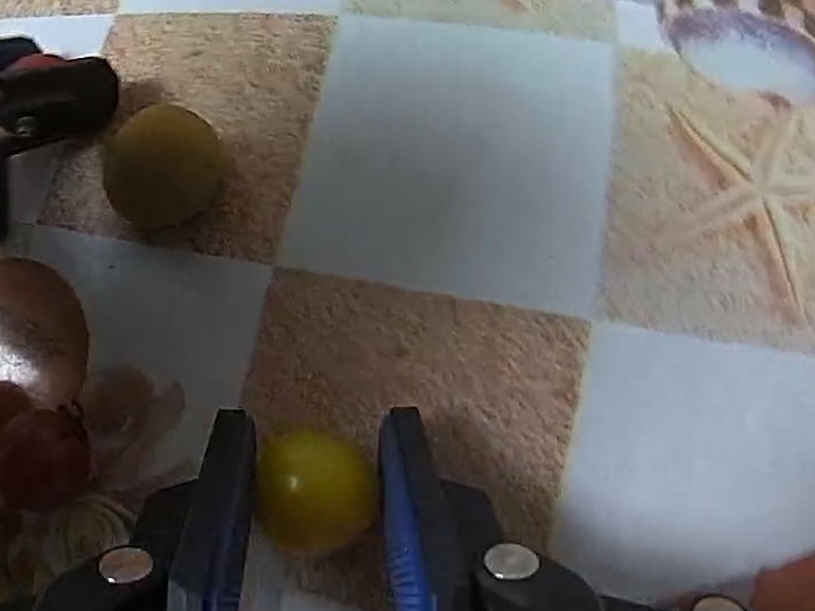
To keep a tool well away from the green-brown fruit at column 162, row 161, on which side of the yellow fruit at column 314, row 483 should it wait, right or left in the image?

right

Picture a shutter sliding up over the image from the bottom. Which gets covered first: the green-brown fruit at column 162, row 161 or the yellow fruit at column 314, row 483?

the yellow fruit

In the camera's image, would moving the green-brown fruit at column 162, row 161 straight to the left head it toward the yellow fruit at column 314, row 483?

no

